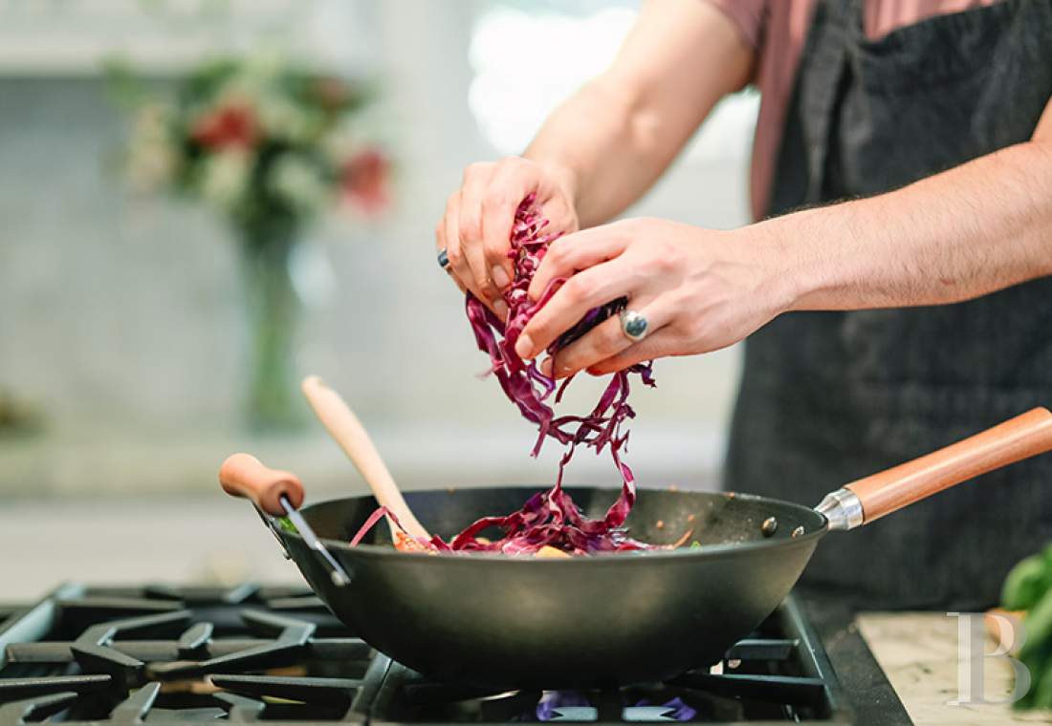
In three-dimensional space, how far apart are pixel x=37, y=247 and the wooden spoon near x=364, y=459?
1.55 metres
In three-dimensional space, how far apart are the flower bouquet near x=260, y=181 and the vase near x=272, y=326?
0.19 metres
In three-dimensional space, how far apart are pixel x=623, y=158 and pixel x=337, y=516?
0.50 metres
